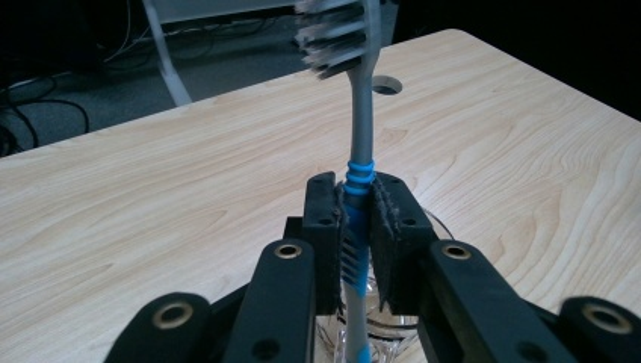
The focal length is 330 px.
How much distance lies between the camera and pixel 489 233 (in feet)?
0.999

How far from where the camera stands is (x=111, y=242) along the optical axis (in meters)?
0.273

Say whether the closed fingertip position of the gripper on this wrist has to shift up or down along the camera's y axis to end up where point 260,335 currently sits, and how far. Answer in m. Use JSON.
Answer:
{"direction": "down", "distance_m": 0.016}

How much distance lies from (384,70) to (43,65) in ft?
5.184

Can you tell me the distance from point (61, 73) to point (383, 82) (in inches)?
64.82

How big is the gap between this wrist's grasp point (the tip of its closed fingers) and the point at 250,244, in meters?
0.187

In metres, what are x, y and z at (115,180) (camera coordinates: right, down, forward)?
(-0.199, -0.001, 0.316)

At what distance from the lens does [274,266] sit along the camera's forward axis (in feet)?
0.223

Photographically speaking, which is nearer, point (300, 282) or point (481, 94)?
point (300, 282)

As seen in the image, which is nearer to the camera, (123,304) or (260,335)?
(260,335)

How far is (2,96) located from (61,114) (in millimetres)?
259

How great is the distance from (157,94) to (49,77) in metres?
0.496

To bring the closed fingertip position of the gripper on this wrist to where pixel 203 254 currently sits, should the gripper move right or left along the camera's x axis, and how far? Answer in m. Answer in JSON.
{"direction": "left", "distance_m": 0.107}

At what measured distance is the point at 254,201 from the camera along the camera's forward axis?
1.020ft

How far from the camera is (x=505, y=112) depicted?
43.5cm

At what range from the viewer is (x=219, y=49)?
5.692 feet

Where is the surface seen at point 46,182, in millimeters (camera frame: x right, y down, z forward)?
(-261, 0, 309)

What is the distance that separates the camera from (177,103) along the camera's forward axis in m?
1.388

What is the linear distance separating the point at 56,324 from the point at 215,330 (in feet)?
0.812

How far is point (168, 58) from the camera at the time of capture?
56.16 inches

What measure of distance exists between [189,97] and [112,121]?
316 millimetres

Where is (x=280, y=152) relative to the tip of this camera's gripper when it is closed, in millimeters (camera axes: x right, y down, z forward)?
(-53, -40, 243)

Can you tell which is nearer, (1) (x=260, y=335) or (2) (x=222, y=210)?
(1) (x=260, y=335)

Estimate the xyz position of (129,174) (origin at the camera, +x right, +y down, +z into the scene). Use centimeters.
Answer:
(-18.9, -0.7, 32.2)

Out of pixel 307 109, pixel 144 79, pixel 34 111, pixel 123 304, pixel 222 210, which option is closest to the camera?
pixel 123 304

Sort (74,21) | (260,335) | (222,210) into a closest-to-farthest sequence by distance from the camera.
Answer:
(260,335), (222,210), (74,21)

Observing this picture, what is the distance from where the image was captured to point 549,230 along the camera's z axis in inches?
12.26
